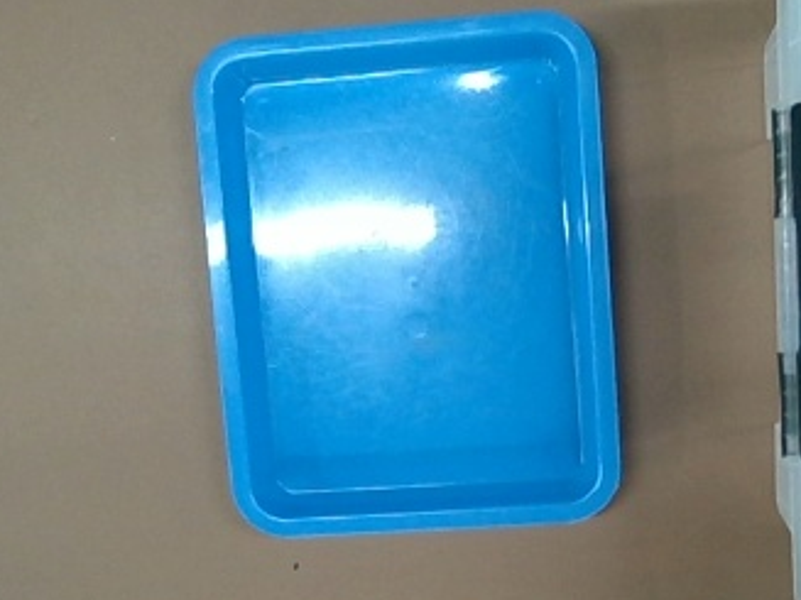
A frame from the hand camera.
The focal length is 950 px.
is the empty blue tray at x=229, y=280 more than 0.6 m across no
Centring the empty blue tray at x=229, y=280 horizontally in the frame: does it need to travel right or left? right
